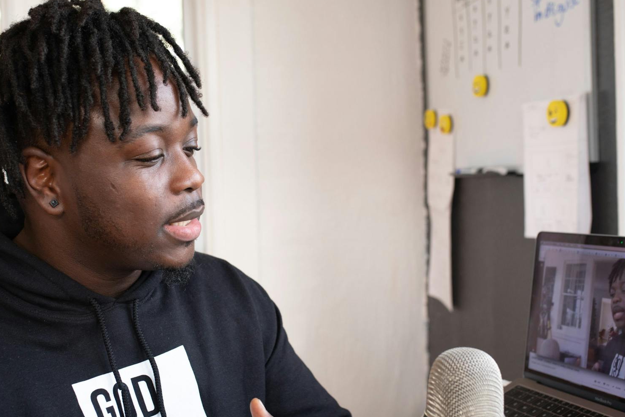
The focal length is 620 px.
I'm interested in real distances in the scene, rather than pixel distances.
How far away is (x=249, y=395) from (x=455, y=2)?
60.9 inches

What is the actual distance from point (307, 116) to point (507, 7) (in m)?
0.84

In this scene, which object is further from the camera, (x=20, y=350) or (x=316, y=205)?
(x=316, y=205)

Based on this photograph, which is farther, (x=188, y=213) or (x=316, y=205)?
(x=316, y=205)

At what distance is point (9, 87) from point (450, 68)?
1601mm

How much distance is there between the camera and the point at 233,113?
2289 millimetres

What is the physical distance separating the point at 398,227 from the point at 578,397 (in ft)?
4.75

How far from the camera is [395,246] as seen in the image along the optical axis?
2.47 m

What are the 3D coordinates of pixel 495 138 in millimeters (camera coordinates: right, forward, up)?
(538, 1875, 207)

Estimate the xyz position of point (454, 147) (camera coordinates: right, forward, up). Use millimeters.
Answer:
(484, 2171, 209)

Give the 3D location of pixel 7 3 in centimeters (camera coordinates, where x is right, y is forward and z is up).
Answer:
(-108, 217, 73)

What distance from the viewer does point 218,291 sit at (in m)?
1.15

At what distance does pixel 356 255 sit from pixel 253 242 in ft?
1.36

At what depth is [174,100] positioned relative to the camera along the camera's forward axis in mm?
975

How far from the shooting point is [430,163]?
7.81 ft

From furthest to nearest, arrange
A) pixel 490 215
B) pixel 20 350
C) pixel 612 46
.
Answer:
pixel 490 215 → pixel 612 46 → pixel 20 350

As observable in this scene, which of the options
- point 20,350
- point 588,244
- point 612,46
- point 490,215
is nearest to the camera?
point 20,350

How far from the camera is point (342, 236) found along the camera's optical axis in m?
2.43

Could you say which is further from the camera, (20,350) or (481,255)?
(481,255)

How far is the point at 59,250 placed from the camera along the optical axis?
973 mm

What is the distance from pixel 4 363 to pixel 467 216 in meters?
1.61

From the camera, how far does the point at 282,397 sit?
44.3 inches

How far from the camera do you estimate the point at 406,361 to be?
250 cm
